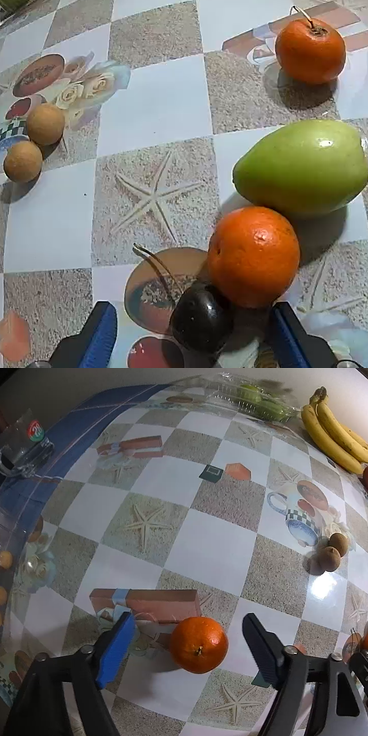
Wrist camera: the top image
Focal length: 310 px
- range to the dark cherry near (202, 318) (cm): 11
